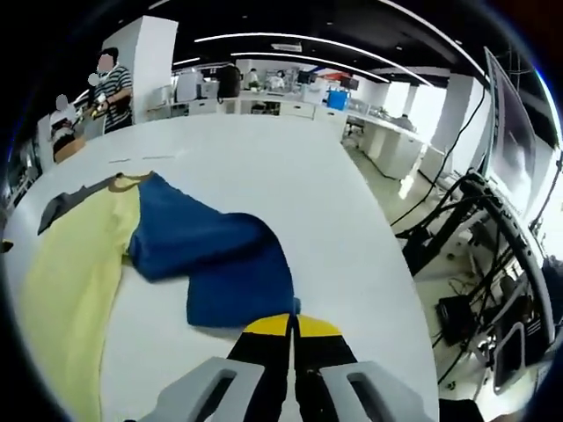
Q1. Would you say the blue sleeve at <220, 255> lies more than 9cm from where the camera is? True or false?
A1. true

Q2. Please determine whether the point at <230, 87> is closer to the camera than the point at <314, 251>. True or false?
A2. false

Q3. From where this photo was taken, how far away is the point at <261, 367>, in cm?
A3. ~5.5cm

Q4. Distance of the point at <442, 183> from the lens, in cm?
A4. ~205.9cm

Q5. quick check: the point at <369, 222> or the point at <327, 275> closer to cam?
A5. the point at <327, 275>

